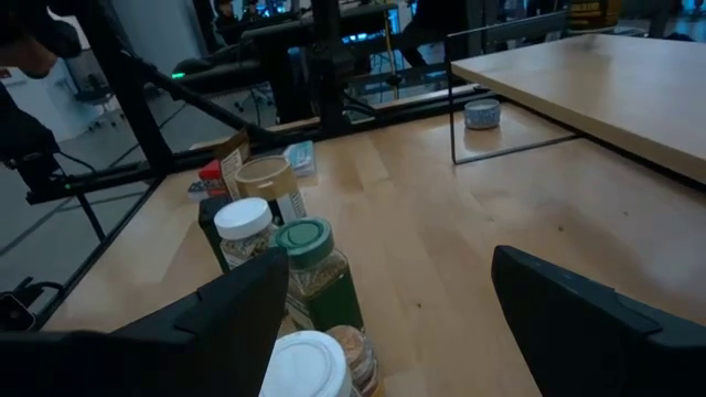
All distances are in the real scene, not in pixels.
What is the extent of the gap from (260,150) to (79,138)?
4.172 m

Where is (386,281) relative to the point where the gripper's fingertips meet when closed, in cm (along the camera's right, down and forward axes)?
(2.1, 6.0, 23.8)

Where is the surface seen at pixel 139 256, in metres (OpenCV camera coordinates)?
(-0.279, 0.073, 0.461)

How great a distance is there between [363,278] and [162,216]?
1.220 ft

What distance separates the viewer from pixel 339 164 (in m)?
0.611

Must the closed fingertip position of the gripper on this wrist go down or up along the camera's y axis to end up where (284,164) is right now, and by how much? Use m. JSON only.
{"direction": "up", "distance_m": 0.054}

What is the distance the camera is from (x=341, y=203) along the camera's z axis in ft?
1.622

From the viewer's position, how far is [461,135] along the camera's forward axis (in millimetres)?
636

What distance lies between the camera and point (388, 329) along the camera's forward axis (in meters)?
0.297

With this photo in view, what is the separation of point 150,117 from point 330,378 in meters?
0.709

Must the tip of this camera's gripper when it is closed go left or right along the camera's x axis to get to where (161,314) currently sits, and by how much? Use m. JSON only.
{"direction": "left", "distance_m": 0.046}

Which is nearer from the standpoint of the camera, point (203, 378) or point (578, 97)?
point (203, 378)

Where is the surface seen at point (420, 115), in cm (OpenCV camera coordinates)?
(13.9, -17.9, 75.1)

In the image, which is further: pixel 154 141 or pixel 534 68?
pixel 154 141

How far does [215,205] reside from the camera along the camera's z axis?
368 millimetres

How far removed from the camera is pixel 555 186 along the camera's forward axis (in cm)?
44.2

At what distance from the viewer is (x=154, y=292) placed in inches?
15.29

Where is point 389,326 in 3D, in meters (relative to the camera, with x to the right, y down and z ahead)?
(0.030, 0.106, 0.299)

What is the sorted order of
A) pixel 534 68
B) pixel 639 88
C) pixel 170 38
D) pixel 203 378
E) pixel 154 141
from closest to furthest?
pixel 203 378
pixel 639 88
pixel 534 68
pixel 154 141
pixel 170 38

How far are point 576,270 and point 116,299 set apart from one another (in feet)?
1.540

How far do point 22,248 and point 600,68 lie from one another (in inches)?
101.87

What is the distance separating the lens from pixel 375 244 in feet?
1.316

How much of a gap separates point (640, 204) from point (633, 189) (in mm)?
34

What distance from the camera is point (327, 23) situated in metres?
0.638

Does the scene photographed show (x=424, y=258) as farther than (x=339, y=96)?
No

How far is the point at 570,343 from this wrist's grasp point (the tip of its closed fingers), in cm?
5.1

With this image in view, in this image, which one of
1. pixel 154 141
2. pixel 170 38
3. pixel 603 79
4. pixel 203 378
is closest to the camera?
pixel 203 378
